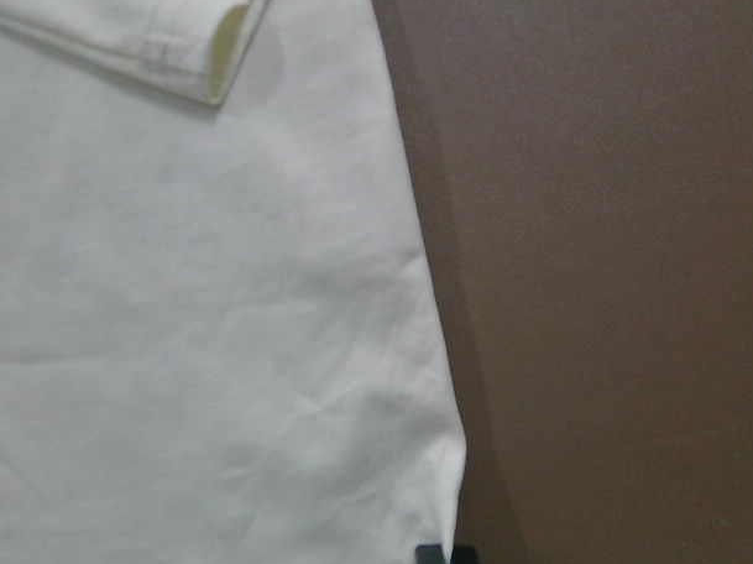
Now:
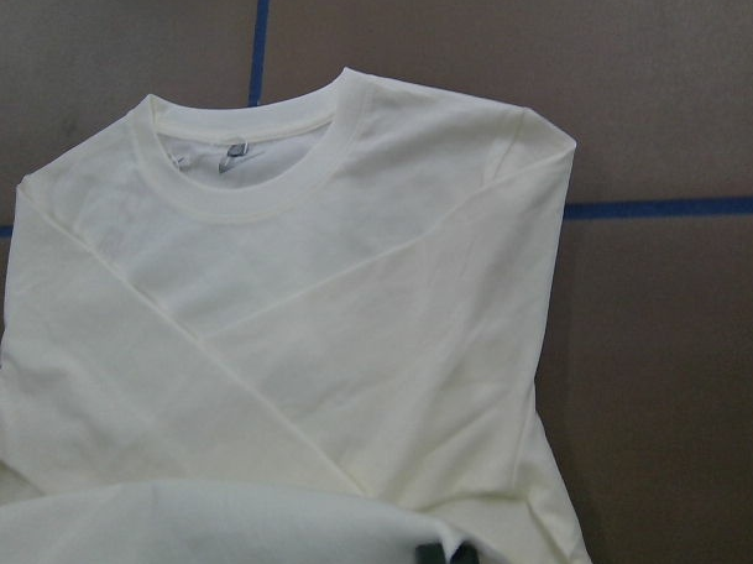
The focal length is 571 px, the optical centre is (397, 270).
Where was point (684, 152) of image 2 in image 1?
out of view
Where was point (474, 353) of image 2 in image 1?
out of view
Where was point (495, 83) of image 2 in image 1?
out of view
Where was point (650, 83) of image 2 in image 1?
out of view
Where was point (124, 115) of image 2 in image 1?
out of view
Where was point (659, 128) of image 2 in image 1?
out of view
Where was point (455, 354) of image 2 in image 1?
out of view
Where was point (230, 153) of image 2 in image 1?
out of view
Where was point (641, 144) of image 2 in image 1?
out of view
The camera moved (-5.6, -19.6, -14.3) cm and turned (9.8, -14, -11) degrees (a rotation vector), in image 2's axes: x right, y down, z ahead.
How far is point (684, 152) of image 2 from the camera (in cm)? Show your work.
Match in image 1: out of view, so can't triangulate
Estimated depth ≈ 33.2 cm
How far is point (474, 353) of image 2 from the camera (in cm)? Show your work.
Match in image 1: out of view, so can't triangulate
Estimated depth ≈ 34.3 cm
